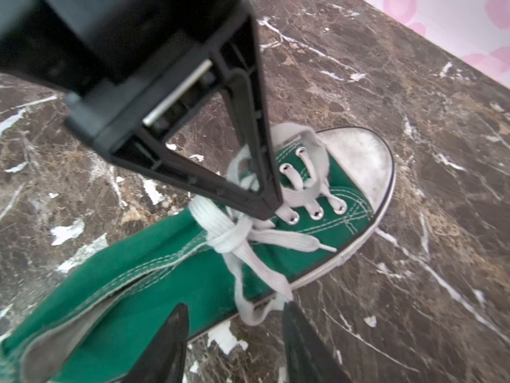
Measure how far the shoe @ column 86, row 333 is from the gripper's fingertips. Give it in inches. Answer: 3
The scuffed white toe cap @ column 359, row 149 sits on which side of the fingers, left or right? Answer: right
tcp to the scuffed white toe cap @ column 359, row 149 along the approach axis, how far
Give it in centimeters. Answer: 10
